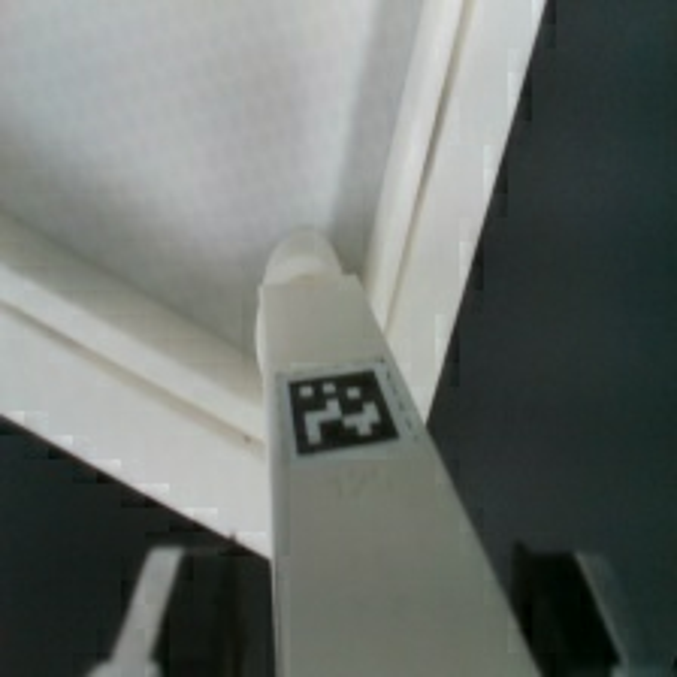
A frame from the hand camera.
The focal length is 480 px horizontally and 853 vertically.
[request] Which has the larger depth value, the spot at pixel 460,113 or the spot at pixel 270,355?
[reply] The spot at pixel 460,113.
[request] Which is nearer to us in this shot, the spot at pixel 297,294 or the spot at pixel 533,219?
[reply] The spot at pixel 297,294.
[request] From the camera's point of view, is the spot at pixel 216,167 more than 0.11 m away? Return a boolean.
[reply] True
